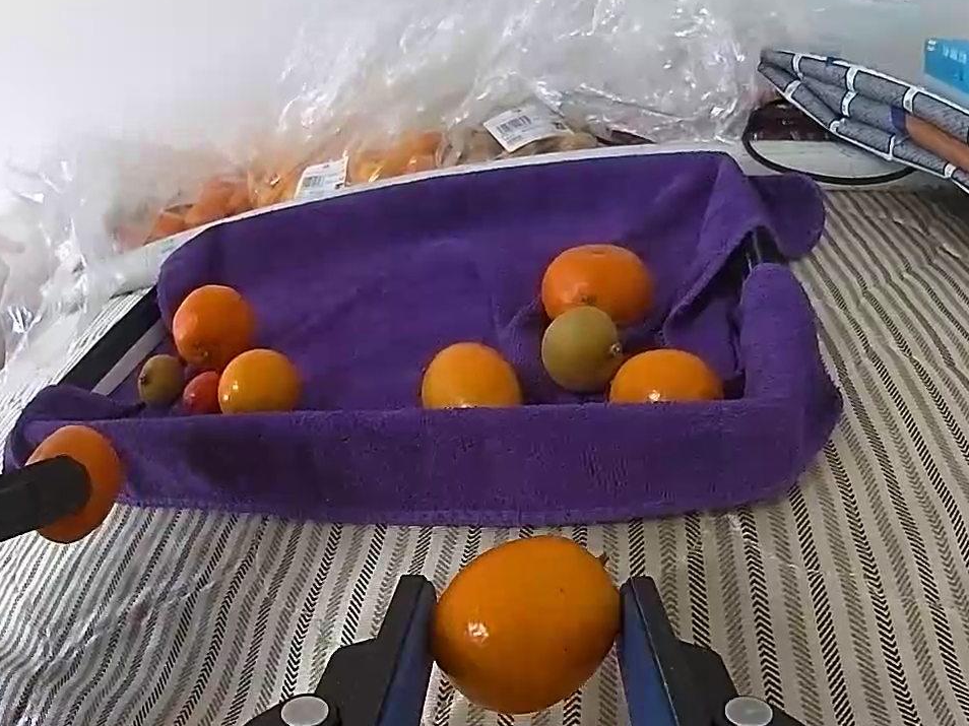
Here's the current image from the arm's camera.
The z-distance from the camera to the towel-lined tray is 17.4 centimetres.
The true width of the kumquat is 3.5 centimetres.
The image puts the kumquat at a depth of 10.6 centimetres.
